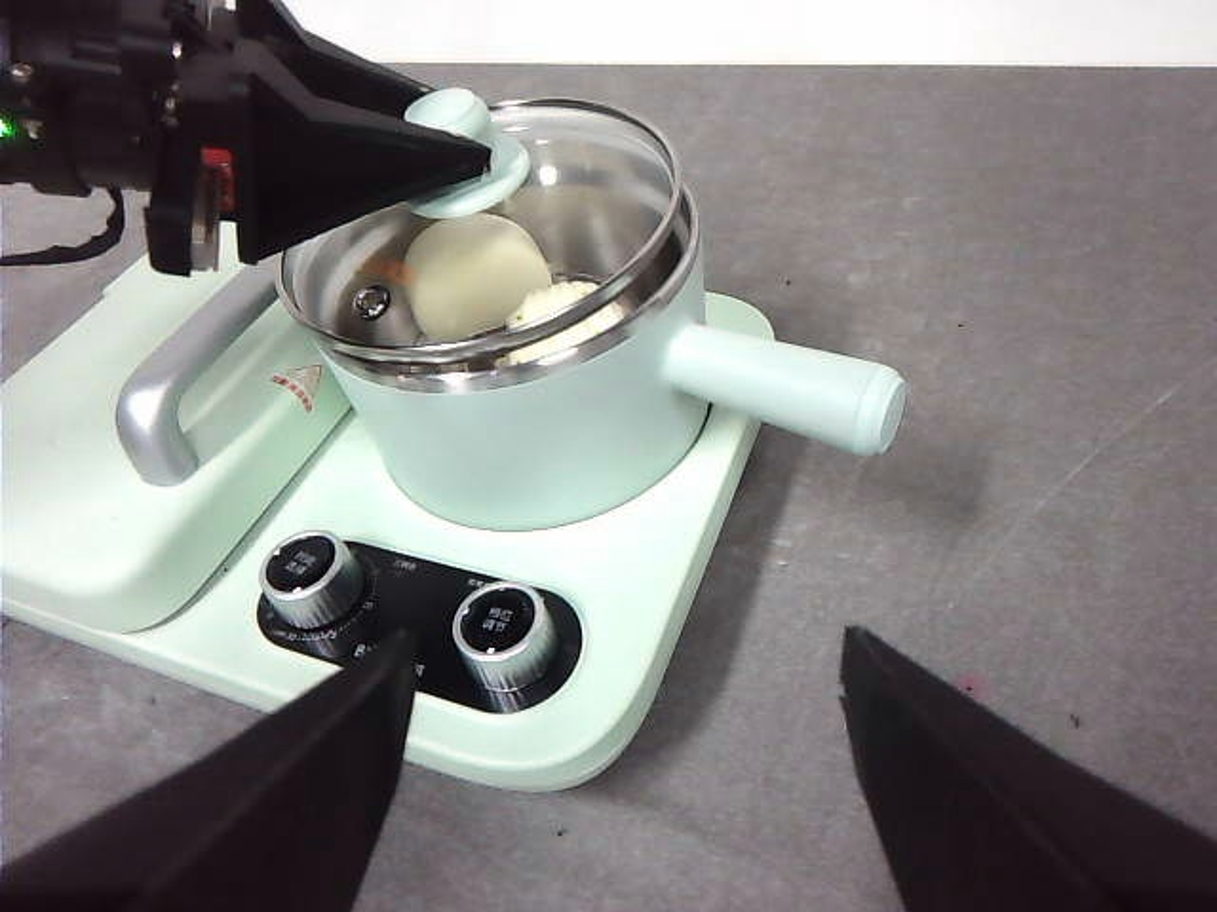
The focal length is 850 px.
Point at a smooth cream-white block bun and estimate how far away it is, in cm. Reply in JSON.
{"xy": [476, 266], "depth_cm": 36.3}
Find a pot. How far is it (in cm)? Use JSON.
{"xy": [539, 422], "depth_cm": 30.1}
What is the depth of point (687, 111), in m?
0.68
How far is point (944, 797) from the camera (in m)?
0.09
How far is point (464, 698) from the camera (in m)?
0.29
